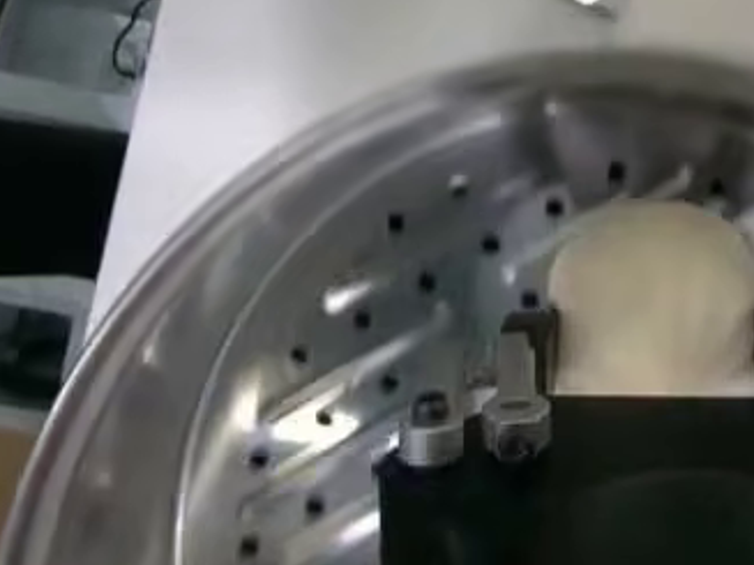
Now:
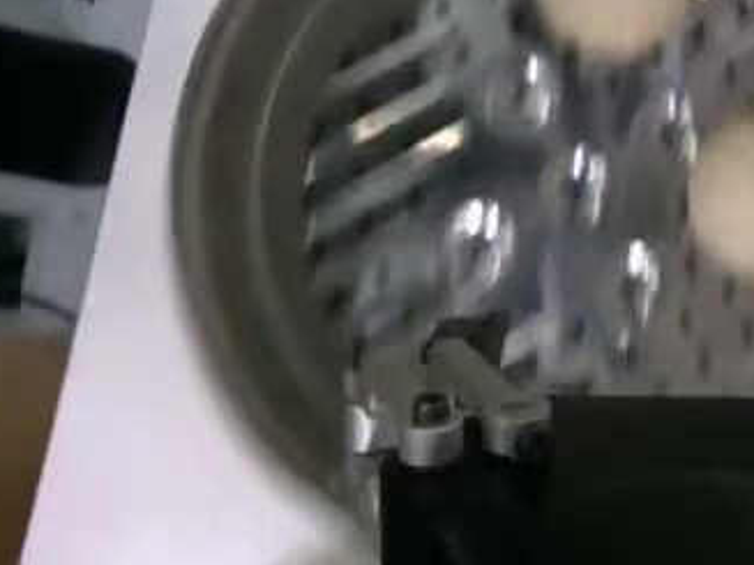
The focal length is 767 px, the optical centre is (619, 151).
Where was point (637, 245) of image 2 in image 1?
out of view
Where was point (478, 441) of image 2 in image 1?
on the gripper
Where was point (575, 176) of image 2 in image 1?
hidden
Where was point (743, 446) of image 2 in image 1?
on the gripper
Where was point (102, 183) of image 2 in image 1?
hidden
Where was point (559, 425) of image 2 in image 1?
on the gripper
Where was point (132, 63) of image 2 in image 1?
hidden
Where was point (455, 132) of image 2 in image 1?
hidden
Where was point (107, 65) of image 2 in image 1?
hidden
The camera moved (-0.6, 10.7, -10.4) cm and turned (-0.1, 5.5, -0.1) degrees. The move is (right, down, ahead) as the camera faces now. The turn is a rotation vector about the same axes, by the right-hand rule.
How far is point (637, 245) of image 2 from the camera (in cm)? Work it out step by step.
Same point in image 1: out of view, so can't triangulate
Depth ≈ 35.9 cm
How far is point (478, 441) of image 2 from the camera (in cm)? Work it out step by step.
Same point in image 1: it moves with the camera, so can't triangulate
Depth ≈ 15.0 cm
